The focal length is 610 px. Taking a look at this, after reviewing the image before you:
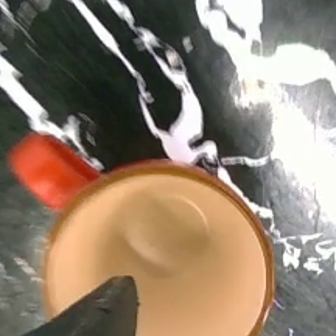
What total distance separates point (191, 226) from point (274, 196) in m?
0.06

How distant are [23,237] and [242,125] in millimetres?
88

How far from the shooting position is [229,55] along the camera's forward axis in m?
0.21

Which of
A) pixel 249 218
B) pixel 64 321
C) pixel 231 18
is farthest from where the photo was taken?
pixel 231 18

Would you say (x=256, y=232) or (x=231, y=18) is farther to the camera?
(x=231, y=18)

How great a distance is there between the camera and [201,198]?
6.48 inches

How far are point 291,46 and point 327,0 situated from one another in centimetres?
1.9

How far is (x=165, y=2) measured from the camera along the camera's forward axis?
0.690 ft

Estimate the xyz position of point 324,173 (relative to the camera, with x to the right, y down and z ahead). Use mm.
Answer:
(57, 2, 216)

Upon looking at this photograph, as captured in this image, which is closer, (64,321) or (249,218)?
(64,321)

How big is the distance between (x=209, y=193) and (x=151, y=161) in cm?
5.8

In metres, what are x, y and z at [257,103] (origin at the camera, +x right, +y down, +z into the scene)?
(0.032, -0.023, 0.214)

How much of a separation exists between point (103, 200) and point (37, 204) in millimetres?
65

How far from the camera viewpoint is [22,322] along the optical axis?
0.23m

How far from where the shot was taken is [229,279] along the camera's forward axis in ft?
0.55

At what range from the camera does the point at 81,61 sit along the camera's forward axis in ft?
0.70

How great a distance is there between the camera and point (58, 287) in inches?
6.66

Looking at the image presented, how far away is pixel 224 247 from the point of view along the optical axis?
166mm

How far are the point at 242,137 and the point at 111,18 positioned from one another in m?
0.06

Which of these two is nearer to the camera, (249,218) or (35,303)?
(249,218)

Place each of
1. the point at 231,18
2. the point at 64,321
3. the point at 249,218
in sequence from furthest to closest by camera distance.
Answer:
1. the point at 231,18
2. the point at 249,218
3. the point at 64,321

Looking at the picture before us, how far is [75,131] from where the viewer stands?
0.716 ft

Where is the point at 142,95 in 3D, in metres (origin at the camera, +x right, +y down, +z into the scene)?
(-0.008, -0.025, 0.215)
